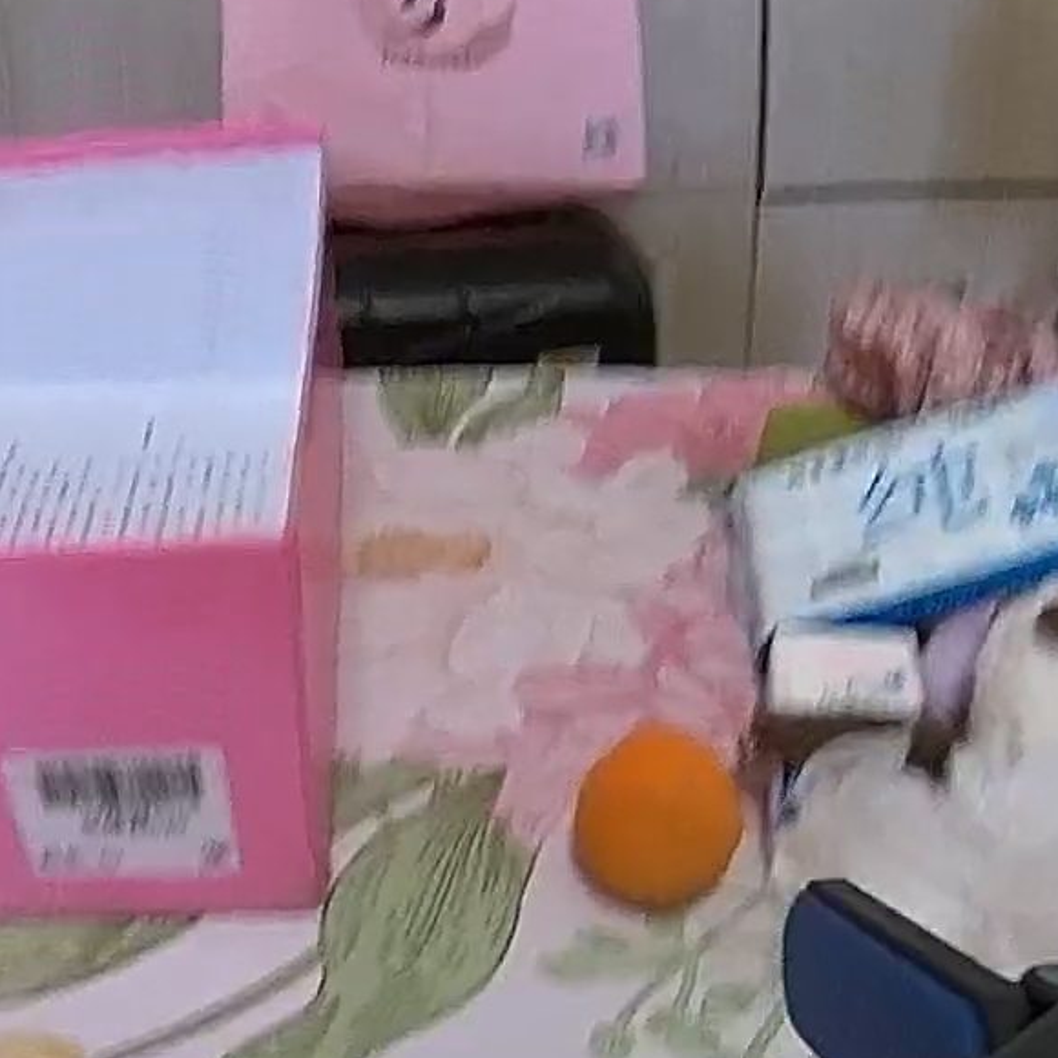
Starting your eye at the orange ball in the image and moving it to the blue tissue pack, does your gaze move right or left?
right

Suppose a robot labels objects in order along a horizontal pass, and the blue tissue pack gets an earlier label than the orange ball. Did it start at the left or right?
right

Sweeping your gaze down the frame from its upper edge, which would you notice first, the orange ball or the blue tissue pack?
the blue tissue pack

